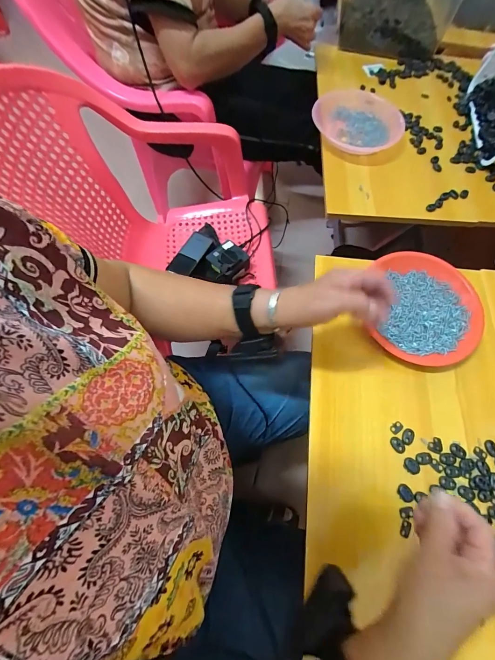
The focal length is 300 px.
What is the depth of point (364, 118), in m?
0.632
